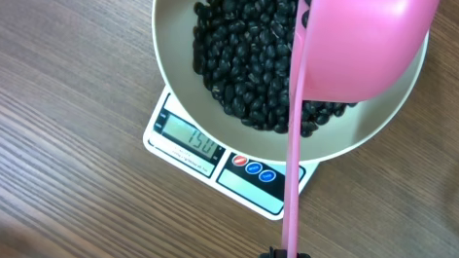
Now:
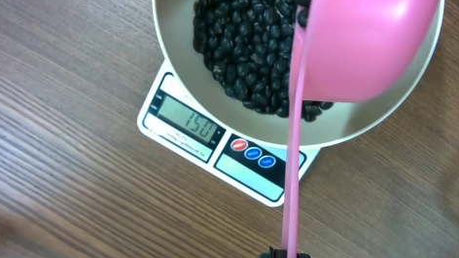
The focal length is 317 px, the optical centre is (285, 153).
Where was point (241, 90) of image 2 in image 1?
[239, 108]
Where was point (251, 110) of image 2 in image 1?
[249, 127]
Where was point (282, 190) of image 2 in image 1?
[283, 203]
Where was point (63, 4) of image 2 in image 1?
[75, 31]
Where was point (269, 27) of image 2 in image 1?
[266, 48]
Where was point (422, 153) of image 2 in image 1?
[422, 165]
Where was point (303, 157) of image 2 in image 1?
[303, 171]
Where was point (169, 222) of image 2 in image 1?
[175, 236]
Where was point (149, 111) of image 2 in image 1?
[154, 129]
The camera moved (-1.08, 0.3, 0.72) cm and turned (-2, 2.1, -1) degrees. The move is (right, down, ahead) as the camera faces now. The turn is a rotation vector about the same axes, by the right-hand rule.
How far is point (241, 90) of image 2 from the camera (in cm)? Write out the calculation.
Match in image 1: (239, 108)
Lens distortion: small
Without the rotation = (239, 108) rotated by (2, -2.1, 1) degrees = (228, 95)
Disparity in x = 228 - 241 = -13 px
Pixels from centre = 228 - 285 = -57 px
Depth = (focal length * move right - pixels from centre * move ahead) / disparity = (317 * (-1.08) - (-57) * 0.72) / (-13) = (-342.36 - (-41.04)) / (-13) = -301.32 / (-13) = 23.2 cm
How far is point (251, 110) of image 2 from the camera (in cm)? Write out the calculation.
Match in image 1: (249, 127)
Lens distortion: small
Without the rotation = (249, 127) rotated by (2, -2.1, 1) degrees = (238, 115)
Disparity in x = 238 - 251 = -13 px
Pixels from centre = 238 - 285 = -47 px
Depth = (focal length * move right - pixels from centre * move ahead) / disparity = (317 * (-1.08) - (-47) * 0.72) / (-13) = (-342.36 - (-33.84)) / (-13) = -308.52 / (-13) = 23.7 cm
